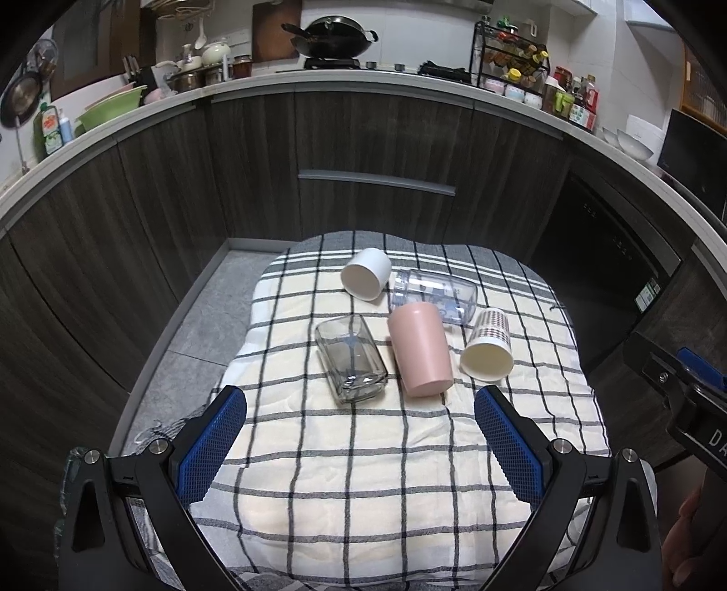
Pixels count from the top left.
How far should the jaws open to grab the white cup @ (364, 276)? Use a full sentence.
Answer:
Side to side, the width of the white cup @ (364, 276) is about 0.064 m.
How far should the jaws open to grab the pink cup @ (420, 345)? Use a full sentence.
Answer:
Side to side, the width of the pink cup @ (420, 345) is about 0.067 m.
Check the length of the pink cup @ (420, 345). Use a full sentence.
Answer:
The object referred to as the pink cup @ (420, 345) is roughly 0.120 m long.
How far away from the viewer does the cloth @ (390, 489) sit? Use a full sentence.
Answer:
The depth of the cloth @ (390, 489) is 0.263 m.
